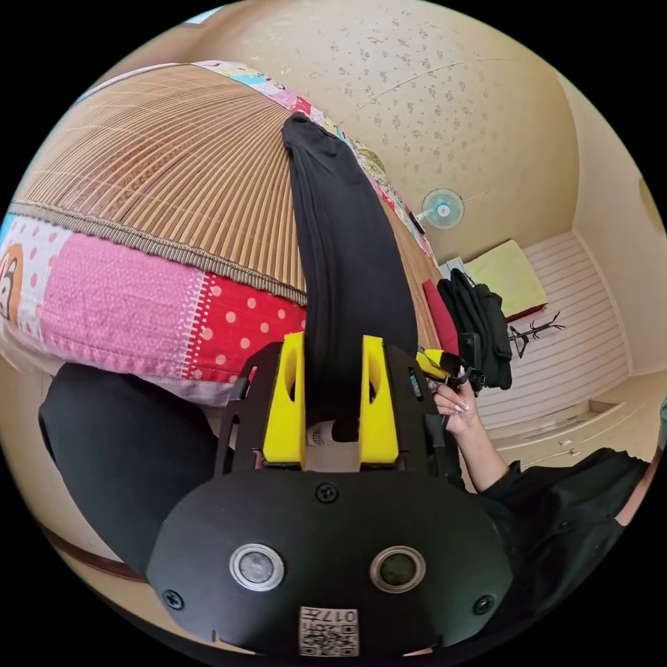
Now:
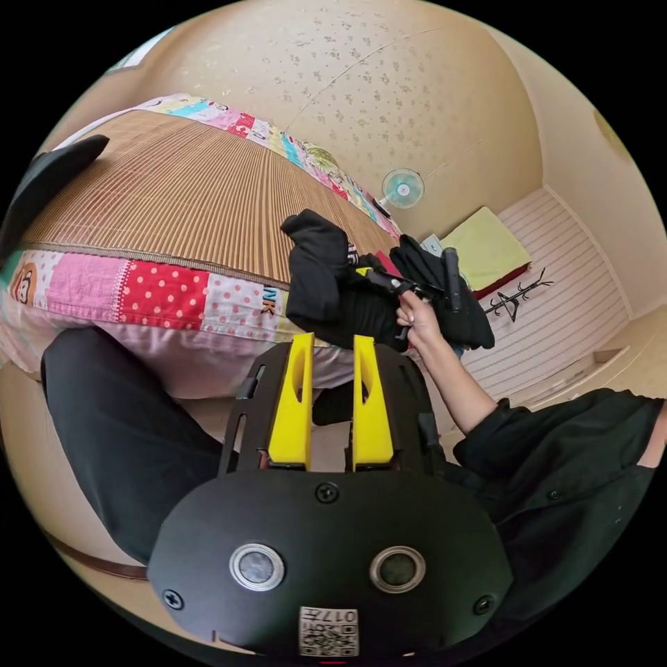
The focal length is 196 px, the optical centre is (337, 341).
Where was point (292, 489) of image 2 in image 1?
on the gripper
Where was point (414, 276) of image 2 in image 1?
[462, 317]
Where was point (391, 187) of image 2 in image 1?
[431, 205]
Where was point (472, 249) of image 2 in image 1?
[493, 278]
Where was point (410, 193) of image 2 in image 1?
[450, 215]
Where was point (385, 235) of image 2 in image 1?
[423, 256]
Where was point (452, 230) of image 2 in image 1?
[477, 256]
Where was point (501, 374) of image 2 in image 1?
[498, 404]
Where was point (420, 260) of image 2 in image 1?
[470, 301]
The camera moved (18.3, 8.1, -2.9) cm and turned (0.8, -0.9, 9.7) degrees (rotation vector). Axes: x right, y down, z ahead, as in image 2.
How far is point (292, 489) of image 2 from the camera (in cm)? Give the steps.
In image 1: it moves with the camera, so can't triangulate
Estimated depth ≈ 4.6 cm
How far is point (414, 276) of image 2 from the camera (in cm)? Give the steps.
In image 1: (462, 317)
Lens distortion: too large to triangulate
Estimated depth ≈ 71.4 cm
